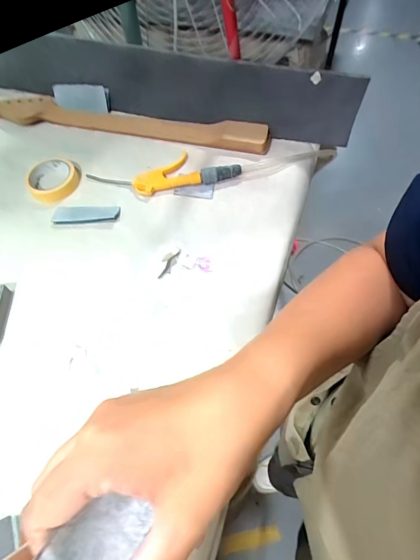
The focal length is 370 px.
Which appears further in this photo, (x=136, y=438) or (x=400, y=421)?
(x=400, y=421)

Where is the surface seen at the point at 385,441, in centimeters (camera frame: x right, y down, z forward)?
(8.7, 7.9, 18.0)

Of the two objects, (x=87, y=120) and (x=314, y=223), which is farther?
(x=314, y=223)

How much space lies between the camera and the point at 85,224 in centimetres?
64.2

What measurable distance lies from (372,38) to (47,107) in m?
1.478

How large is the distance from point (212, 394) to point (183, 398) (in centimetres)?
1.3

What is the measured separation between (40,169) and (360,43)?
5.265ft

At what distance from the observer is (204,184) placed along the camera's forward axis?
2.210ft

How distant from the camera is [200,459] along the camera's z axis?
154 millimetres

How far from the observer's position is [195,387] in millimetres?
177

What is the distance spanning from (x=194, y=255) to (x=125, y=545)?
0.459 m

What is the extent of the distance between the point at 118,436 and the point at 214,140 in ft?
2.156

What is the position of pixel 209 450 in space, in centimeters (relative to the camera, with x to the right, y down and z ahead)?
(0.0, 7.2, 15.6)

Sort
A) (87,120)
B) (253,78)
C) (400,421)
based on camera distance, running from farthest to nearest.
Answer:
1. (87,120)
2. (253,78)
3. (400,421)

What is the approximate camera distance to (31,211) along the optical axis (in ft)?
2.200

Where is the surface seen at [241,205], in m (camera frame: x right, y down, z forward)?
(0.056, -0.132, 0.650)

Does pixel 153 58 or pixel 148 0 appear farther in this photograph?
pixel 148 0

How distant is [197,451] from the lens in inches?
6.07

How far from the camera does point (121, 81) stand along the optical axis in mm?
784

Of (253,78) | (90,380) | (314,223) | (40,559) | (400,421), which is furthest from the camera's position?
(314,223)

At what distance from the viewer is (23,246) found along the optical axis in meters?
0.626

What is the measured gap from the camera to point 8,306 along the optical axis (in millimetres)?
565

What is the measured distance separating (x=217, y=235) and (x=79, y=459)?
49.1 centimetres
